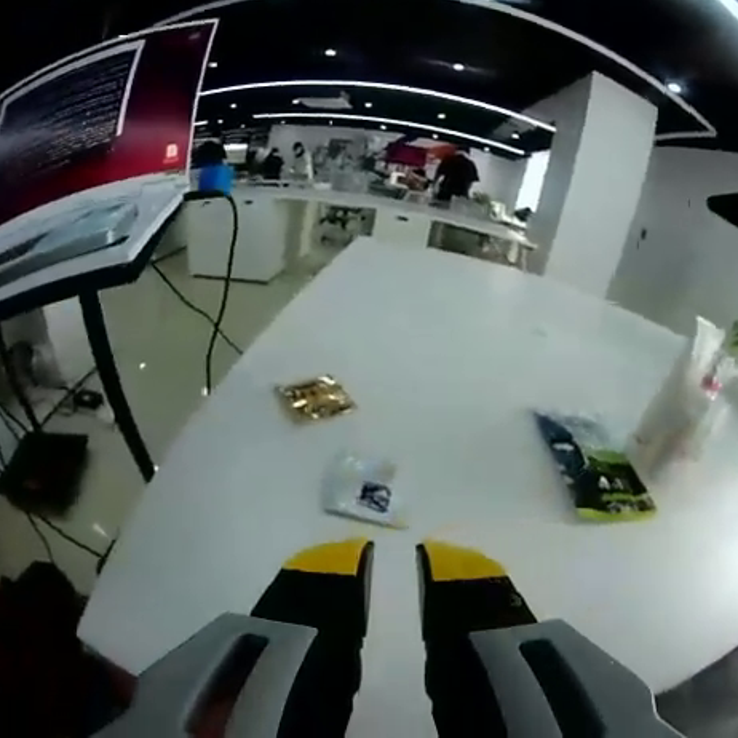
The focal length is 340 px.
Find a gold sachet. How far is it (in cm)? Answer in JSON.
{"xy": [315, 398], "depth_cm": 32.0}
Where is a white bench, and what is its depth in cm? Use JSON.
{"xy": [432, 339], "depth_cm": 47.7}
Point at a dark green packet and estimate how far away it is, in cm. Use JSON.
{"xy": [595, 470], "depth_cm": 29.8}
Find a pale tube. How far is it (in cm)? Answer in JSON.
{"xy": [676, 395], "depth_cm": 27.2}
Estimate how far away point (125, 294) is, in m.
2.061
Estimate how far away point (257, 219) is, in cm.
223.2
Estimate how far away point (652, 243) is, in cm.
238.2
